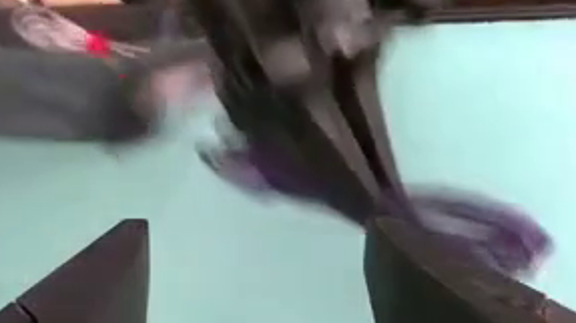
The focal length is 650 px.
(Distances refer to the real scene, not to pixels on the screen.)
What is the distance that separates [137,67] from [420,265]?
1.213 ft

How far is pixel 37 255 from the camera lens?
38.1 centimetres

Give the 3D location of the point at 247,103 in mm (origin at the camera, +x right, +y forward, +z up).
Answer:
(-16, 246, 22)

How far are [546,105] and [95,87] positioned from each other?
328 millimetres

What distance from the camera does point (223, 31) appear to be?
235mm

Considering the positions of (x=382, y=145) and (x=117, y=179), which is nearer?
(x=382, y=145)

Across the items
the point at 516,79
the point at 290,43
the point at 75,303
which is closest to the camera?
the point at 75,303

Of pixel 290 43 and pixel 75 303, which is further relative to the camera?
pixel 290 43

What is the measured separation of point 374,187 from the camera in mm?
246

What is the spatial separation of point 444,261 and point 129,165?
380 mm

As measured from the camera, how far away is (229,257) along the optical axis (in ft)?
1.257

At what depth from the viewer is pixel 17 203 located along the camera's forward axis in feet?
1.361

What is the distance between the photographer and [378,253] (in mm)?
105

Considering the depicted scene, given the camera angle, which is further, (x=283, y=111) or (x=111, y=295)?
(x=283, y=111)

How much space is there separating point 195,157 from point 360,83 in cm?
22.5

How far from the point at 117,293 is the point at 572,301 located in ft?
1.114

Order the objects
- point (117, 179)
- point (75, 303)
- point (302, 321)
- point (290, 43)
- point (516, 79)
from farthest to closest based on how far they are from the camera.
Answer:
point (516, 79) > point (117, 179) > point (302, 321) > point (290, 43) > point (75, 303)

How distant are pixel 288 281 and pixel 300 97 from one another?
0.535 ft

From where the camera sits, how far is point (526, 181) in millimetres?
437

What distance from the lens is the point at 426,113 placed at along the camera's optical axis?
494mm

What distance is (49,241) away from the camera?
390mm

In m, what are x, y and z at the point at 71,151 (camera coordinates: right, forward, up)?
(-0.158, 0.459, 0.007)

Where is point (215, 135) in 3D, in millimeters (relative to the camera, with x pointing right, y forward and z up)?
(-53, 467, 19)
